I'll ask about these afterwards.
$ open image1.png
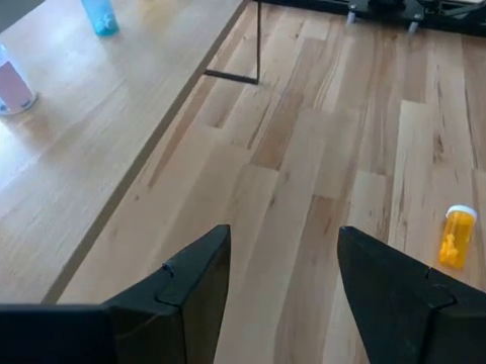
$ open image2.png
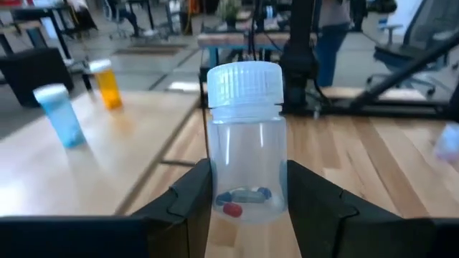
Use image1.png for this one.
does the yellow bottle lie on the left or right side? right
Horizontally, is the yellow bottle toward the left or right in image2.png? left
